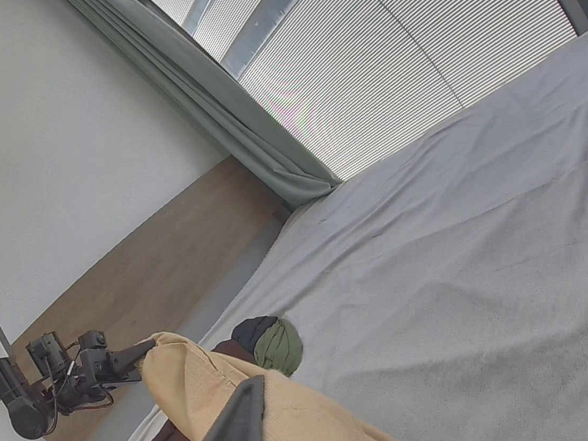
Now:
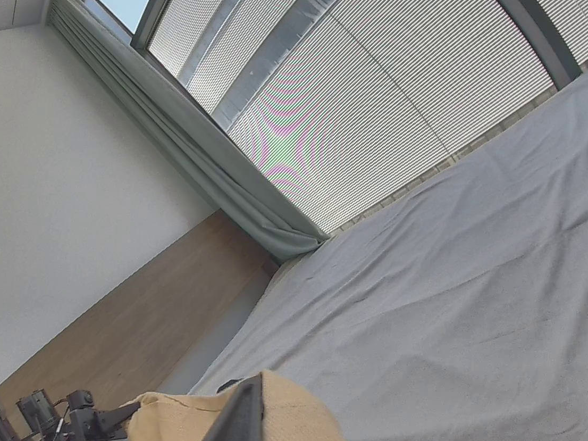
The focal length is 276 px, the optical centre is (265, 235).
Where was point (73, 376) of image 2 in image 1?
[87, 326]
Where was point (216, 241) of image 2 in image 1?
[228, 187]
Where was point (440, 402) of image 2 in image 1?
[469, 326]
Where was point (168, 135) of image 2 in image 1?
[174, 82]
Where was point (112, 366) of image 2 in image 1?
[127, 314]
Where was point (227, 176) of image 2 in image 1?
[236, 121]
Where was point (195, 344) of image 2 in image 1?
[209, 290]
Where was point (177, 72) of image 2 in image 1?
[181, 21]
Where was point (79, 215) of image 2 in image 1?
[86, 166]
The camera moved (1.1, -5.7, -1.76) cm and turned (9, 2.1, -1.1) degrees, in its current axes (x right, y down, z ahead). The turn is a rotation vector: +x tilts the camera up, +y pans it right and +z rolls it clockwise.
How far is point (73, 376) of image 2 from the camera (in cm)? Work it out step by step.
Match in image 1: (87, 326)
Lens distortion: too large to triangulate
Depth by eye ≈ 76.1 cm
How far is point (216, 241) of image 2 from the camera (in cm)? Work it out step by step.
Match in image 1: (228, 187)
Lens distortion: small
Without the rotation = (228, 187) rotated by (-9, -2.1, 1.1) degrees = (219, 230)
Parallax in y = 230 - 241 = -11 px
Pixels from centre = 230 - 235 = -5 px
Depth = (focal length * move down - pixels from centre * move ahead) / parallax = (276 * (-5.7) - (-5) * (-1.76)) / (-11) = (-1573.2 - 8.8) / (-11) = -1582 / (-11) = 143.8 cm
